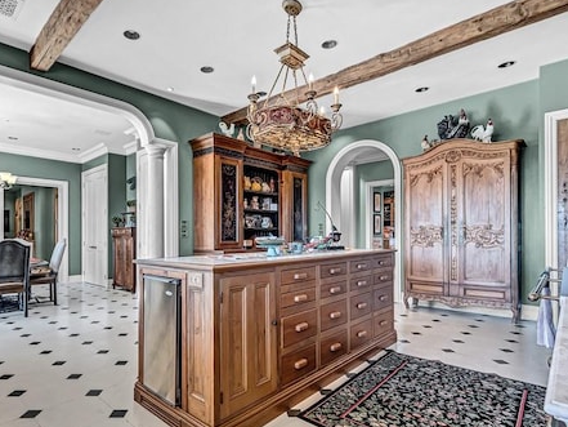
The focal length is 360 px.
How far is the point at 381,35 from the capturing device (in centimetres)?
372

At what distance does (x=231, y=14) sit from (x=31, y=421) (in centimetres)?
342

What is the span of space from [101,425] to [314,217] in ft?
17.4

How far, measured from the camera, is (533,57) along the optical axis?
438 cm

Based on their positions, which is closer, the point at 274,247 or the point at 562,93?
the point at 274,247

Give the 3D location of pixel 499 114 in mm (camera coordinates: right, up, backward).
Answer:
(2757, 1271, -5210)

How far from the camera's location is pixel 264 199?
6211 mm

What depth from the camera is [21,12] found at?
288 centimetres

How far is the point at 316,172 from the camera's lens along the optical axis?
6891 mm

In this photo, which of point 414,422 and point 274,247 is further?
point 274,247

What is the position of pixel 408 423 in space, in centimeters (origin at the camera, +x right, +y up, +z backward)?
(74, -127, -220)

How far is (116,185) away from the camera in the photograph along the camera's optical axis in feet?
24.3

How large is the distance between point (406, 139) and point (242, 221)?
9.29 feet

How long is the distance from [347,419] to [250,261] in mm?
1148

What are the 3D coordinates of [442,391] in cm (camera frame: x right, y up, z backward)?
(111, -128, -264)

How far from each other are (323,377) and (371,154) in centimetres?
610

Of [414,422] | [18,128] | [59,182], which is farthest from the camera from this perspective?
[59,182]

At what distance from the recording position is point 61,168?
7.61m

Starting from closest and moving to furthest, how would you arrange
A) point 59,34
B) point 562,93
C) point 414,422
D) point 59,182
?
point 414,422 < point 59,34 < point 562,93 < point 59,182

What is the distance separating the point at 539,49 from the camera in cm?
421

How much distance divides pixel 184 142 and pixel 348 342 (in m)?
3.63

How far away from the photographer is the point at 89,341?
11.6ft
